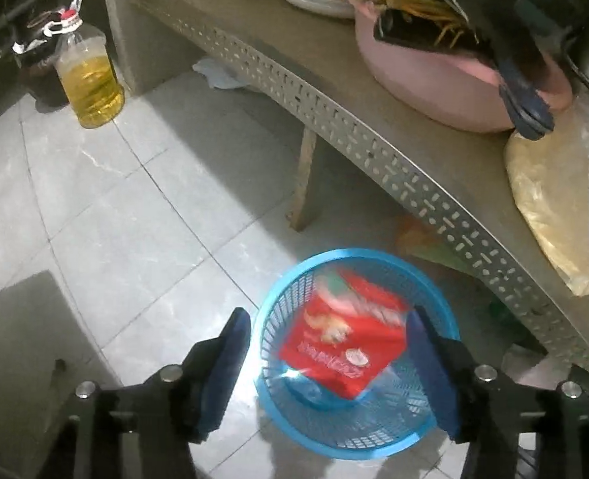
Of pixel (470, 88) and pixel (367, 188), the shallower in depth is pixel (470, 88).
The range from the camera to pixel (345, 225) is 64 centimeters.
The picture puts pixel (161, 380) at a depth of 7 centimeters.
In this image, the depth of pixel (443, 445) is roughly 45 centimeters.
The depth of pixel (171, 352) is 51 centimeters.
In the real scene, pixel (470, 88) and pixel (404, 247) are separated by 34 centimeters, point to point.
